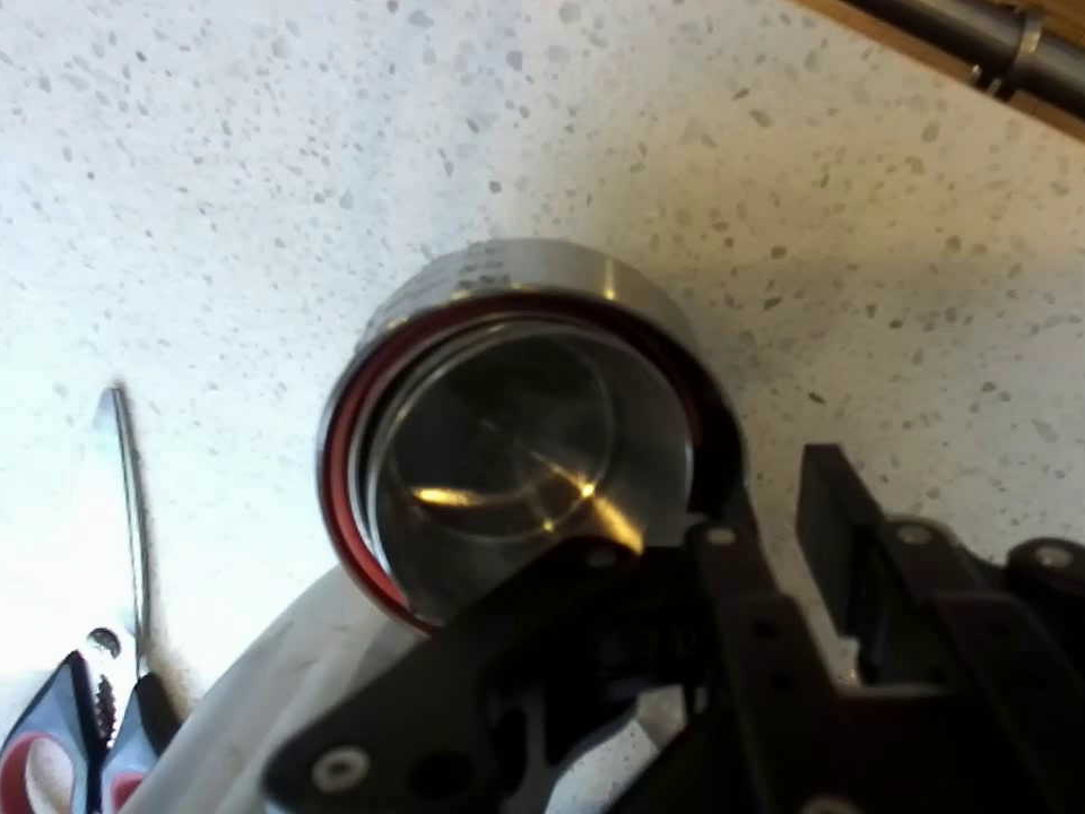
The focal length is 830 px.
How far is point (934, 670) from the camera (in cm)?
10.3
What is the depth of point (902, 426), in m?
0.195
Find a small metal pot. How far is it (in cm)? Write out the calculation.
Pixel: (529, 427)
Opposite edges: (319, 483), (693, 353)
Apparent span = √((693 − 319)² + (483 − 353)²) = 396 px
True span ≈ 7.1 cm
Depth = focal length × true span ÷ apparent span = 830 × 7.1 ÷ 396 = 14.9 cm
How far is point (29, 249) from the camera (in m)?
0.230
